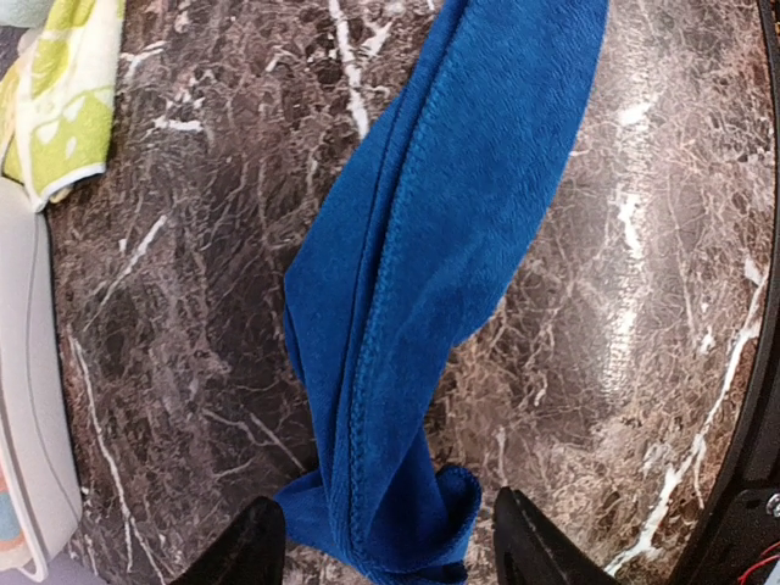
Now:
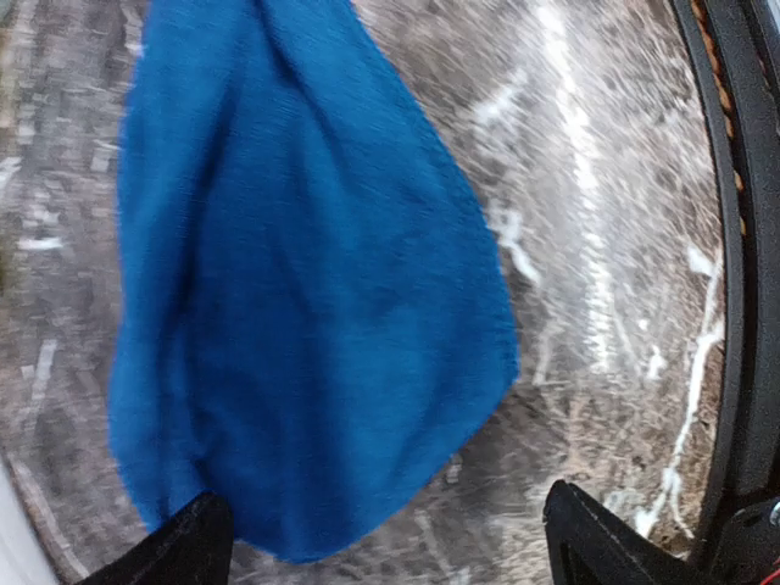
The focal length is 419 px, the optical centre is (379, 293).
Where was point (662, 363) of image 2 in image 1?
[711, 342]
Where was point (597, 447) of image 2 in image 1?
[652, 399]
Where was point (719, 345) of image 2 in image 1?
[754, 341]
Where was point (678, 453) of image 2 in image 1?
[708, 423]
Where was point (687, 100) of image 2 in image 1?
[766, 149]
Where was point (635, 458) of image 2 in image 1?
[677, 418]
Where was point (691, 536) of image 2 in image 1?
[702, 507]
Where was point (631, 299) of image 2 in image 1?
[700, 284]
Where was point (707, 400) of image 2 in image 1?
[738, 383]
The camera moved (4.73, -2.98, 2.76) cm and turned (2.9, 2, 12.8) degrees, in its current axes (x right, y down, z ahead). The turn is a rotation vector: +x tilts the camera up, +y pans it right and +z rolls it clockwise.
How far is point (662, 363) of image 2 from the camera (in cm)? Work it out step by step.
Same point in image 1: (711, 342)
Lens distortion: too large to triangulate
Depth by eye ≈ 12.8 cm
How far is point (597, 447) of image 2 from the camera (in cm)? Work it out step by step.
Same point in image 1: (652, 399)
Lens distortion: too large to triangulate
Depth by eye ≈ 13.6 cm
